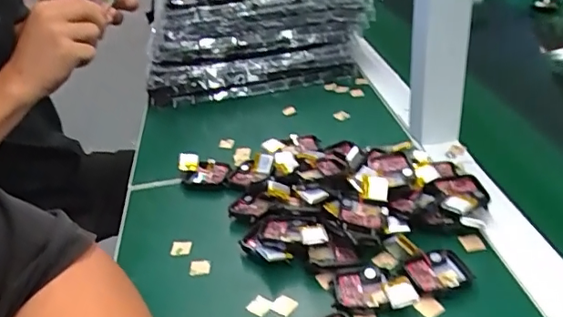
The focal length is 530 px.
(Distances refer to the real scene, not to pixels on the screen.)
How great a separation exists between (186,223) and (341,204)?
0.493 feet

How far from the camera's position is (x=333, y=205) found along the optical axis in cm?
42.9

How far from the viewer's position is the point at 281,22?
27.48 inches

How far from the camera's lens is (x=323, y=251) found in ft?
1.357

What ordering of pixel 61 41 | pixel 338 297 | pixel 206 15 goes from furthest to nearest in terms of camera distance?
pixel 206 15 → pixel 61 41 → pixel 338 297

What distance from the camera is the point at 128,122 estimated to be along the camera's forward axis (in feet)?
2.610

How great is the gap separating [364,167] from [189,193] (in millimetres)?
180

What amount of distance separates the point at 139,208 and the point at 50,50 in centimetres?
21.6

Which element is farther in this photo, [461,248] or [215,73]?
[215,73]

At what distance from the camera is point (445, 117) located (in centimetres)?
93.1

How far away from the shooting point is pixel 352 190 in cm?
44.3

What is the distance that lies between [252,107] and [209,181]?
206mm

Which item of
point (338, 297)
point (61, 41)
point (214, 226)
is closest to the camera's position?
point (338, 297)

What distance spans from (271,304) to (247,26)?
16.26 inches

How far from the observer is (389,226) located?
1.369ft

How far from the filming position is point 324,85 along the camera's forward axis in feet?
2.291

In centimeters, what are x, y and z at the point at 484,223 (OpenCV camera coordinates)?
(15.8, 5.1, 40.9)

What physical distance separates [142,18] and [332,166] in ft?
2.722

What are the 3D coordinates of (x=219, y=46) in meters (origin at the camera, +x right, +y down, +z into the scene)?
(-0.081, -0.147, 0.687)

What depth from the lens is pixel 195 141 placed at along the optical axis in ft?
2.174

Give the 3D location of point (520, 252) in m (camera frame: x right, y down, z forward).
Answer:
(0.186, 0.073, 0.409)

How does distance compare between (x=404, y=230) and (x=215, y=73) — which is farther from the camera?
(x=215, y=73)

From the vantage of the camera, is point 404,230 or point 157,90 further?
point 157,90
